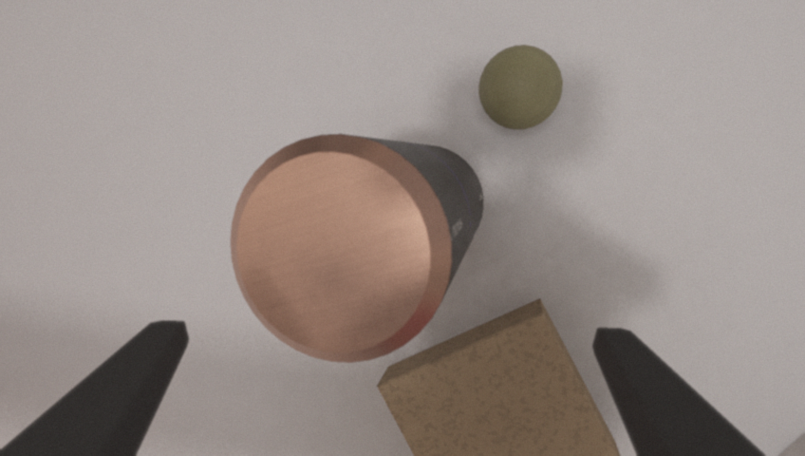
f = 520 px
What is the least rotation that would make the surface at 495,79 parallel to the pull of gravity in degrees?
53
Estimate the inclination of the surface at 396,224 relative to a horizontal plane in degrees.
0
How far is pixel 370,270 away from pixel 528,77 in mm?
119
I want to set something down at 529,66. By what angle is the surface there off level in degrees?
25
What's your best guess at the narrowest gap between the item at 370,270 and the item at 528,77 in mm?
21
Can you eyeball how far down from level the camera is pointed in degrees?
76
